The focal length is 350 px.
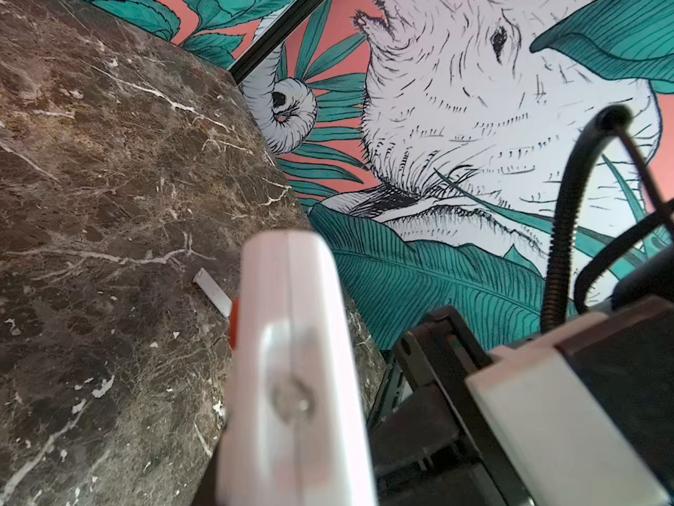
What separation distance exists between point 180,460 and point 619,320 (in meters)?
0.102

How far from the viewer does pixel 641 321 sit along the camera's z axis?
0.090m

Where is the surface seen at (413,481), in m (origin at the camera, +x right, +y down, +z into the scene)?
(0.014, 0.041, 0.074)

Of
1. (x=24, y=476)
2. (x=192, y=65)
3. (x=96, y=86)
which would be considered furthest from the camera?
(x=192, y=65)

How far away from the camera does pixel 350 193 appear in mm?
817

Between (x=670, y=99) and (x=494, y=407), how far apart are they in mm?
782

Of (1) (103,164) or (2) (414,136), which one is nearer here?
(1) (103,164)

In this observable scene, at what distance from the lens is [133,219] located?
34.8 centimetres

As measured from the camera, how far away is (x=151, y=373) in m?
0.297

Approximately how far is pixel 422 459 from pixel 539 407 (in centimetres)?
7.6

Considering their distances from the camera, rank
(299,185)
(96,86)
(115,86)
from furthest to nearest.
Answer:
(299,185), (115,86), (96,86)

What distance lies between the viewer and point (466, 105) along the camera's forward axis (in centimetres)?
72.3

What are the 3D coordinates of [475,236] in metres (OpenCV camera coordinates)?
(0.269, -0.036, 0.760)

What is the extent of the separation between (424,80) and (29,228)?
718 mm

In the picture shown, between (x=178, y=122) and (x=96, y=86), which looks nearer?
(x=96, y=86)

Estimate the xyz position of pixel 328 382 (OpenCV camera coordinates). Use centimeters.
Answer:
(-0.2, 2.1, 6.3)

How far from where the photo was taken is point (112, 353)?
0.272 m

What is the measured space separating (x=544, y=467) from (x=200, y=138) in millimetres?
567

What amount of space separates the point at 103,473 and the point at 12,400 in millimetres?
78

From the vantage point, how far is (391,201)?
794 mm

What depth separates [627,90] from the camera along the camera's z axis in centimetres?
65.4

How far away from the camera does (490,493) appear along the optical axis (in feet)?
0.467
